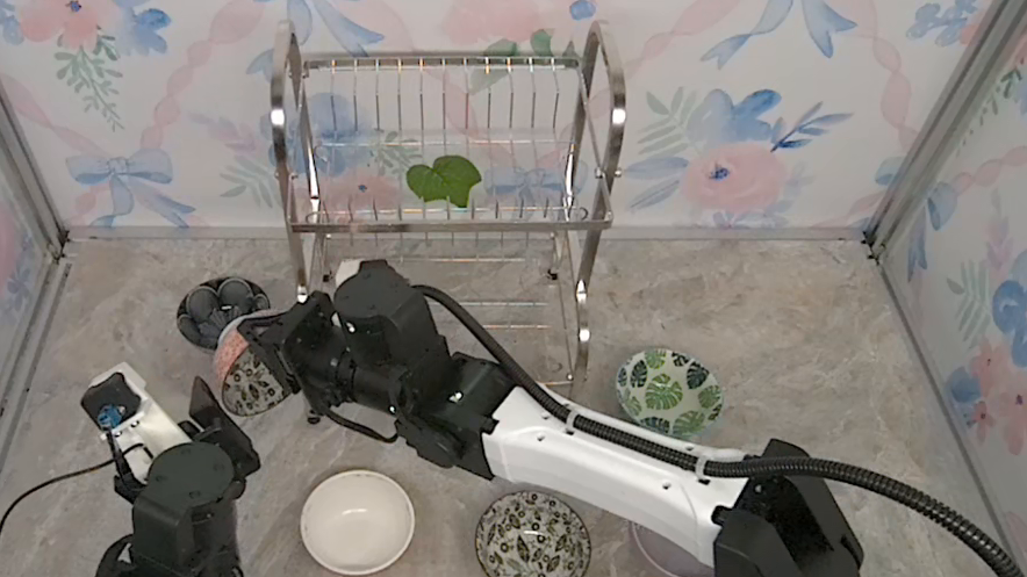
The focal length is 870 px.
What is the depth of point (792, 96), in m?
1.11
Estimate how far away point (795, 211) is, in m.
1.24
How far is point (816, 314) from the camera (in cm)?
114.7
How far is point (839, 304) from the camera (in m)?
1.16
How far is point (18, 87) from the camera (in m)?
1.09
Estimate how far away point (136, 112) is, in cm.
111.3
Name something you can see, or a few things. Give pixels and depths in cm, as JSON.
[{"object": "orange bowl white inside", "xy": [358, 521], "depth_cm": 93.1}, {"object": "dark blue petal bowl", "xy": [217, 298], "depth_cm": 110.8}, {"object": "green leaf rack ornament", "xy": [450, 175], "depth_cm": 90.3}]
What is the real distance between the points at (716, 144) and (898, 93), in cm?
22.3
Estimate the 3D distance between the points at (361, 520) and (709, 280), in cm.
59.3
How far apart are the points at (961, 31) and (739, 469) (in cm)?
78.5
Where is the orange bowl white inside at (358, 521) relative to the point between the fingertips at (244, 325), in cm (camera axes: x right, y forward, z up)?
9.8, 12.1, -21.1
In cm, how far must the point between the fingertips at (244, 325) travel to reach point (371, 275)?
19.7
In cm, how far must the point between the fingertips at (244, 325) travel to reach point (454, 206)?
24.2
